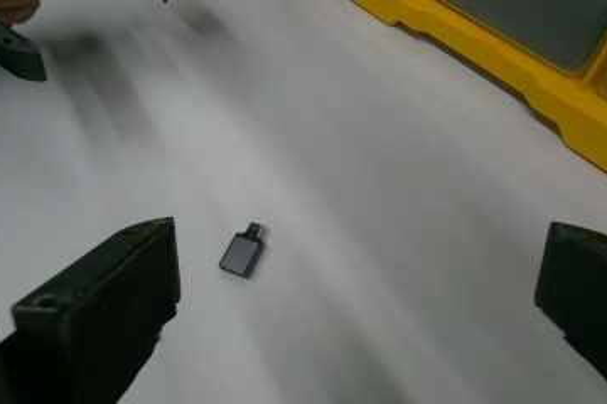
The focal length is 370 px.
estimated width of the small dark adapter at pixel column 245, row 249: 0.6 in
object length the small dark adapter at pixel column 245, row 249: 1.1 in
